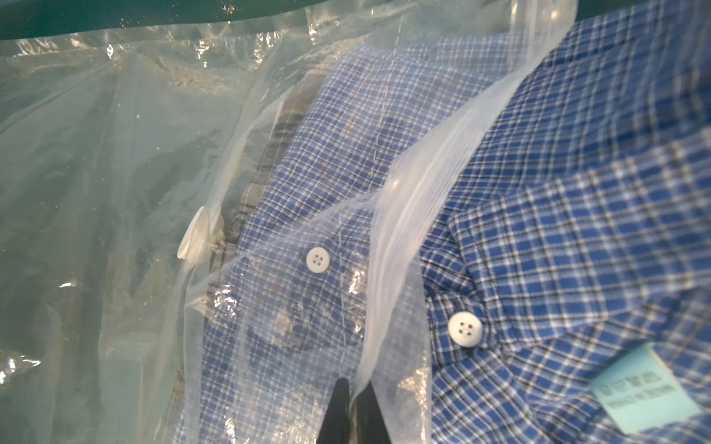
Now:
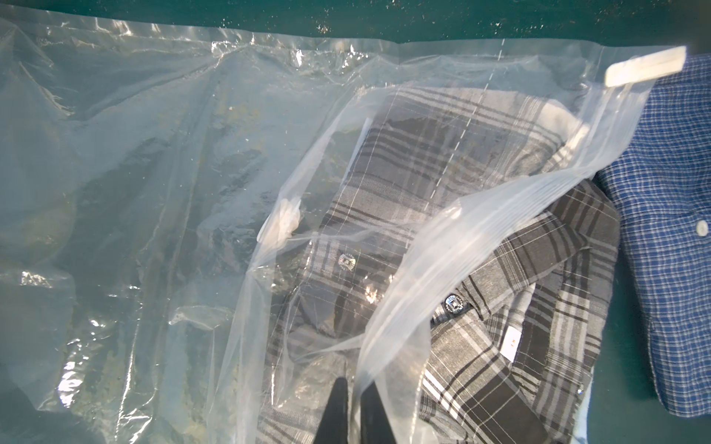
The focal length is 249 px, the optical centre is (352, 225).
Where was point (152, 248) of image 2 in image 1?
[70, 280]
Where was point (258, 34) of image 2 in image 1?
[158, 29]
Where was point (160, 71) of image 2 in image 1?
[56, 88]
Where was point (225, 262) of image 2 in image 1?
[148, 283]
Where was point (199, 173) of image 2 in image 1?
[110, 192]
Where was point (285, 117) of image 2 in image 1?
[197, 115]
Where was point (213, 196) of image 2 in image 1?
[128, 215]
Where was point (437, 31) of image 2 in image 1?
out of view
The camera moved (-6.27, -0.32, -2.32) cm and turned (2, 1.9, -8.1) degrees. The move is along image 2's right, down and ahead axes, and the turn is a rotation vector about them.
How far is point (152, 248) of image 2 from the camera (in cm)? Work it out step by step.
Match in image 1: (70, 280)
Lens distortion: small
Corrected for the turn = (70, 280) rotated by (-2, -1.9, 8.1) degrees = (43, 249)
Parallax in x = 43 - 152 = -109 px
Pixels from centre = 43 - 352 = -309 px
Depth = (focal length × move right - pixels from centre × move ahead) / parallax = (249 × (-6.27) - (-309) × (-2.32)) / (-109) = (-1561.23 - 716.88) / (-109) = -2278.11 / (-109) = 20.9 cm
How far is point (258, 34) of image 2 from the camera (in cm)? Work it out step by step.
Match in image 1: (158, 29)
Lens distortion: small, but non-square pixels can throw off triangulation
Depth by eye ≈ 24.5 cm
